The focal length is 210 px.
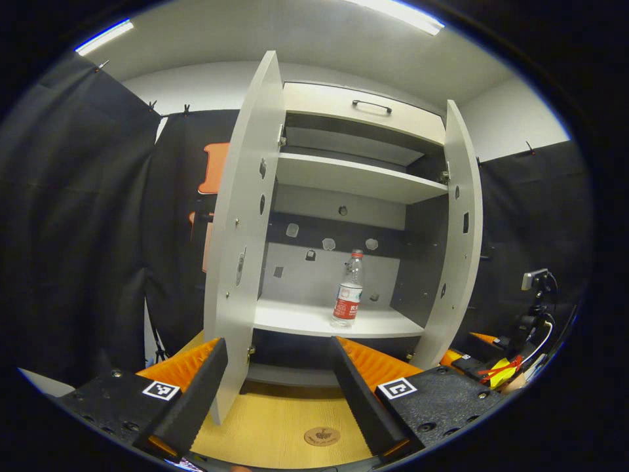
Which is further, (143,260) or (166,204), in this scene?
(166,204)

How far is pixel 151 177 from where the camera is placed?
2.458 feet

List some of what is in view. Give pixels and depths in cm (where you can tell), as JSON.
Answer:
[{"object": "top drawer", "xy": [363, 108], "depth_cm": 50.8}, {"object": "wooden table", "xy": [272, 429]}, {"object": "clear bottle", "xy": [347, 298]}]

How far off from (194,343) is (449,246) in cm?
100.0

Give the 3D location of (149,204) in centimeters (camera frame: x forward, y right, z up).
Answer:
(74.3, -75.4, 17.3)

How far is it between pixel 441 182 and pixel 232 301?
63.2 cm

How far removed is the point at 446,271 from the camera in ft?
1.469

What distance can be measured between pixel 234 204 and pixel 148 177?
3.045 ft

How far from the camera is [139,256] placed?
2.263ft

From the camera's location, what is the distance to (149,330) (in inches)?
27.21

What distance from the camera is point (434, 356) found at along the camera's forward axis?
1.192 feet

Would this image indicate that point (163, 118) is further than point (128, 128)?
Yes

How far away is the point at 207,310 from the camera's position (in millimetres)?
182

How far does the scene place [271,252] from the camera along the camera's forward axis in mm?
708

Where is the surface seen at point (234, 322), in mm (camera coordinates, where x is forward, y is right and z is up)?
(258, -108, -140)

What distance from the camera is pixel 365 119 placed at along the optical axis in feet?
1.664

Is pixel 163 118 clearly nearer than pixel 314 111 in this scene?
No

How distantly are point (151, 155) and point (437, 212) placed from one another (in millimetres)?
1262
